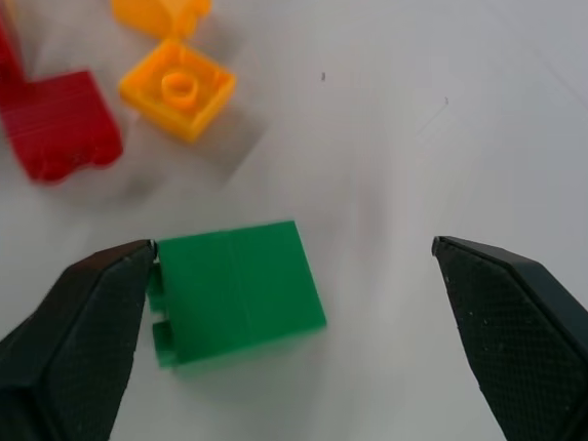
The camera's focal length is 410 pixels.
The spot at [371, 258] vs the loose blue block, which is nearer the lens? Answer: not in the image
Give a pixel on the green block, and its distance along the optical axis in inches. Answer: [234, 290], 4 in
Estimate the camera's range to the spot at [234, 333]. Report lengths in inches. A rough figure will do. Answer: ~4 in
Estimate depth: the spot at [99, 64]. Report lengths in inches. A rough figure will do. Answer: ~6 in
